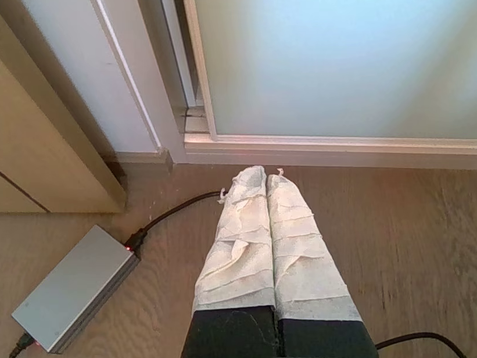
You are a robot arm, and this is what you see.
Depth to the flat grey metal box, please. Answer in centimetres. Answer: The camera is 67.0cm from the flat grey metal box.
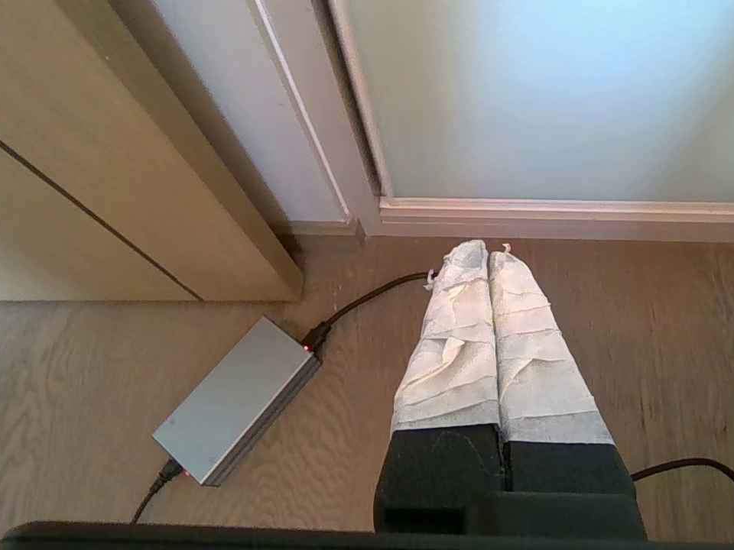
Depth to the flat grey metal box, please. Answer in centimetres. Answer: The camera is 66.9cm from the flat grey metal box.
